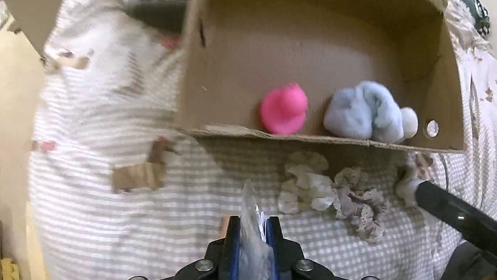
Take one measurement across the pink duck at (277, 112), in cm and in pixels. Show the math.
True size ≈ 4.6 cm
Opposite edges: (260, 118), (307, 104)
Size in pixels = sqrt((307 - 260)^2 + (118 - 104)^2) = 49 px
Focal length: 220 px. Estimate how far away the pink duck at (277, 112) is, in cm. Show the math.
Distance = focal length * true size / size in pixels = 220 * 4.6 / 49 = 20.7 cm
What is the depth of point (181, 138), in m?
0.193
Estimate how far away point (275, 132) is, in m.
0.204
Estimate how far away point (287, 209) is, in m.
0.190
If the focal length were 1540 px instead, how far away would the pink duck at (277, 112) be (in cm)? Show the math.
Distance = focal length * true size / size in pixels = 1540 * 4.6 / 49 = 144.6 cm
